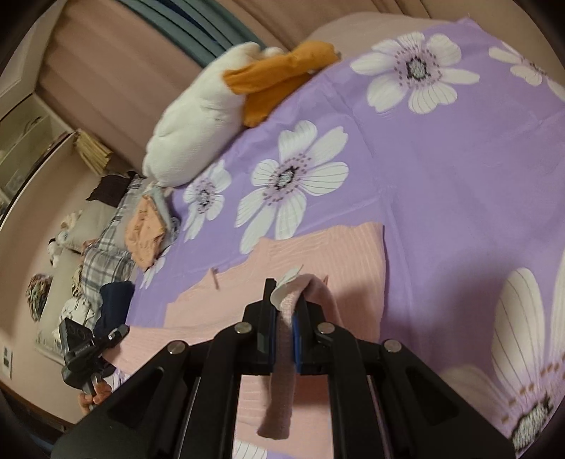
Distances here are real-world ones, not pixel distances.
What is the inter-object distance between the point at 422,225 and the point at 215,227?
40.0 cm

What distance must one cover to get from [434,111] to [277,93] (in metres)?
0.33

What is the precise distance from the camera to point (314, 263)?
0.22 m

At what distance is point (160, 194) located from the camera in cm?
64.4

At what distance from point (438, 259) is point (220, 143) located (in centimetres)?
50.9

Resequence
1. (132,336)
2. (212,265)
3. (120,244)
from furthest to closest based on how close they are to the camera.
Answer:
(120,244) > (212,265) > (132,336)

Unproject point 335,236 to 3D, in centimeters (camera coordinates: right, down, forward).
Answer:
(5.5, 0.6, 22.3)

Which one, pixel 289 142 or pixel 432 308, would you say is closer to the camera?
pixel 432 308

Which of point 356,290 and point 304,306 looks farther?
point 356,290

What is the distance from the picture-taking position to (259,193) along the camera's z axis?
15.76 inches

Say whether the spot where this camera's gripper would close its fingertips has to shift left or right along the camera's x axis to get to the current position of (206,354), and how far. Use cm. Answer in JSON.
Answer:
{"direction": "left", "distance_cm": 3.1}

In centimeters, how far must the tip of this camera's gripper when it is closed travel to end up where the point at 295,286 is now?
2.3

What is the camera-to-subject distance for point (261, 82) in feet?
1.21

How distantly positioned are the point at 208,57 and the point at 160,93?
40.6 cm

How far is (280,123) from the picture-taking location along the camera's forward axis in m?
0.40

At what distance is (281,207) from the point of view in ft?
1.08

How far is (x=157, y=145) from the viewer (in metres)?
0.50

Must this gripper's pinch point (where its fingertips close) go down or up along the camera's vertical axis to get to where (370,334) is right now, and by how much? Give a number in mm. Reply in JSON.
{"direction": "down", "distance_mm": 41}

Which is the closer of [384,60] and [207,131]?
[384,60]

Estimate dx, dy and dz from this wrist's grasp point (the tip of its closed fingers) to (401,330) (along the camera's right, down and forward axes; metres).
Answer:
(0.090, 0.040, 0.007)

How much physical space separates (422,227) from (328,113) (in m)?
0.29

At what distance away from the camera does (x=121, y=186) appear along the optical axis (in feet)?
4.11

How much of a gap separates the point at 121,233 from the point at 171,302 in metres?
0.81

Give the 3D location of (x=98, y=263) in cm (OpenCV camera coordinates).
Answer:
(-98.7, 17.2, 83.5)

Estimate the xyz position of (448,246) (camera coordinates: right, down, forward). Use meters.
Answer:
(0.137, 0.013, 0.142)

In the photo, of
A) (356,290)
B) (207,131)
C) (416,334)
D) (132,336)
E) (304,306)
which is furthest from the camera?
(207,131)

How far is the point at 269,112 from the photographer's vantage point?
0.43 m
